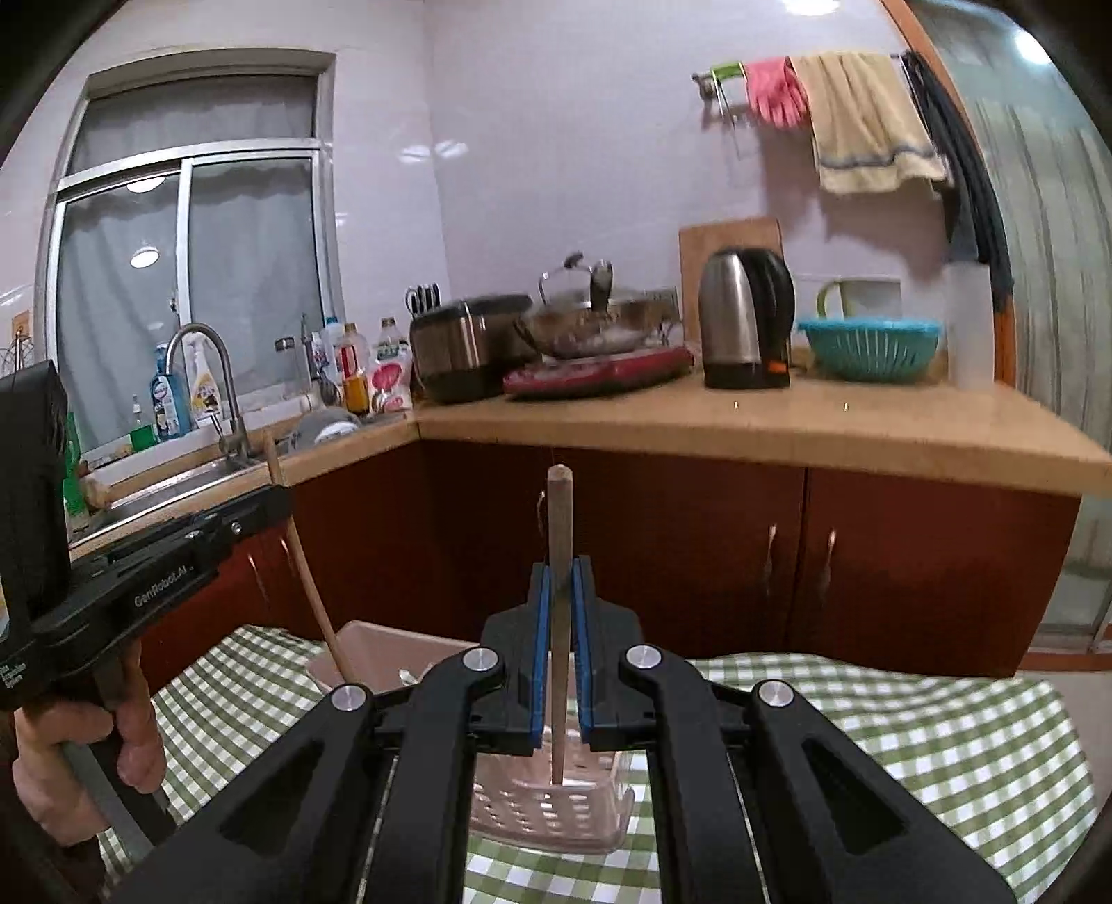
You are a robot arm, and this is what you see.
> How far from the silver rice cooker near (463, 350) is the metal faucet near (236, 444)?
about 65.0 centimeters
